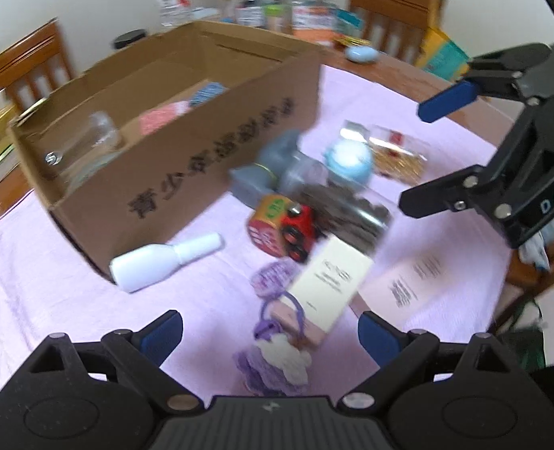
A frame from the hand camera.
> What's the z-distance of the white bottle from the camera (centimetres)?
22.1 centimetres
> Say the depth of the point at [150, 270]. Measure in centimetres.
21.8 centimetres
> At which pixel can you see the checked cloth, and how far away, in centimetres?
not in this picture
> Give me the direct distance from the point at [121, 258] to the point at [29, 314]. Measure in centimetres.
13.1 centimetres
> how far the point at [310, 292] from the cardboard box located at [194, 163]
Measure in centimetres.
13.3 centimetres
